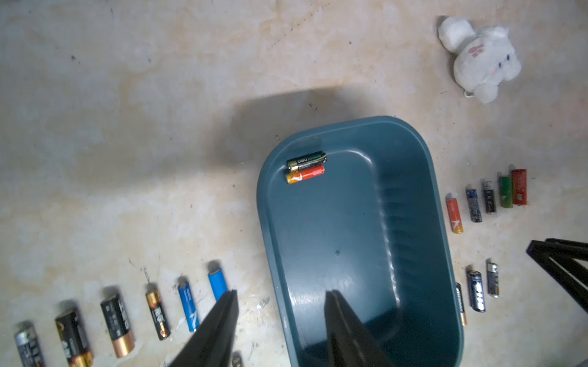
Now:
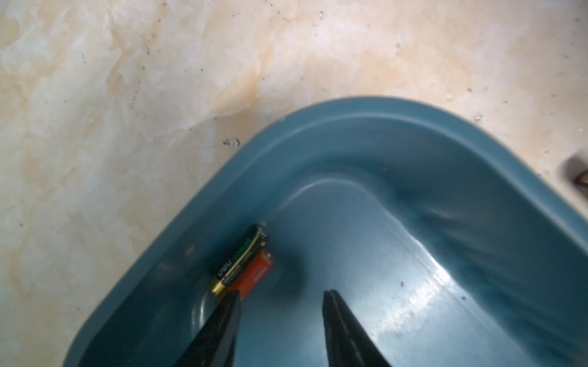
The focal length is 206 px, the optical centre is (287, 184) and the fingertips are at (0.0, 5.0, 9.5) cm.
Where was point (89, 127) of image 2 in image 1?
[235, 39]
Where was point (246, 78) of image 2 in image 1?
[333, 82]
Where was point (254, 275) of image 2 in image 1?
[314, 172]
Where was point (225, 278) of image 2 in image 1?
[301, 165]
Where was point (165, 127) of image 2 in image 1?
[282, 74]
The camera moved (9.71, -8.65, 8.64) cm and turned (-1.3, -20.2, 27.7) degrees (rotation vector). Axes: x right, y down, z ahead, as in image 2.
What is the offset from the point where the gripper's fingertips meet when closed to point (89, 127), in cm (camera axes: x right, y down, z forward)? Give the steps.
In image 1: (235, 39)
Lens distortion: small
Corrected for the turn = (235, 39) rotated by (1.3, 20.2, -27.7) degrees = (247, 66)
Disparity in x = 247 - 89 = 158 px
Pixels from centre = 247 - 287 = -40 px
Depth = (focal length * move right - pixels from centre * move ahead) / disparity = (206 * 9.71 - (-40) * 8.64) / 158 = (2000.26 - (-345.6)) / 158 = 2345.86 / 158 = 14.8 cm
Right of the camera: about -14.3 cm
Down from the camera: about -3.9 cm
From the fingertips = (right, down, depth) - fingertips = (-14.3, -3.9, 14.8) - (0.0, 5.0, 9.5) = (-14.3, -8.9, 5.3) cm
Would the fingertips close on that exact spot? no
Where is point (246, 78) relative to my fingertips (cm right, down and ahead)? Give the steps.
In image 1: (333, 82)
Lens distortion: small
Corrected for the turn = (333, 82) rotated by (1.3, 20.2, -27.7) degrees = (352, 36)
Disparity in x = 352 - 246 = 106 px
Pixels from centre = 352 - 287 = 65 px
Depth = (focal length * move right - pixels from centre * move ahead) / disparity = (206 * 9.71 - 65 * 8.64) / 106 = (2000.26 - 561.6) / 106 = 1438.66 / 106 = 13.6 cm
Right of the camera: about -2.7 cm
Down from the camera: about -6.5 cm
From the fingertips = (right, down, depth) - fingertips = (-2.7, -6.5, 13.6) - (0.0, 5.0, 9.5) = (-2.7, -11.5, 4.1) cm
Would the fingertips close on that exact spot? no
